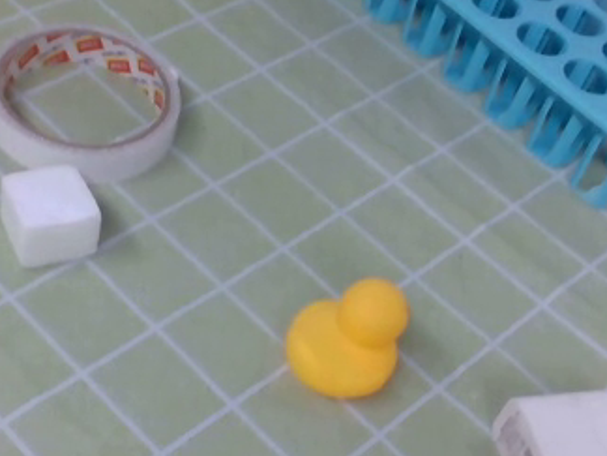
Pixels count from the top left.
| sensor-to-spot at pixel [0, 8] distance | 23.1 inches |
| sensor-to-spot at pixel [529, 254] distance | 22.1 inches |
| sensor-to-spot at pixel [250, 327] distance | 19.2 inches |
| sensor-to-spot at pixel [592, 15] distance | 24.4 inches |
| sensor-to-spot at pixel [572, 299] distance | 21.6 inches |
| sensor-to-spot at pixel [343, 364] distance | 18.1 inches |
| the spot at pixel [452, 323] z distance from camera | 20.4 inches |
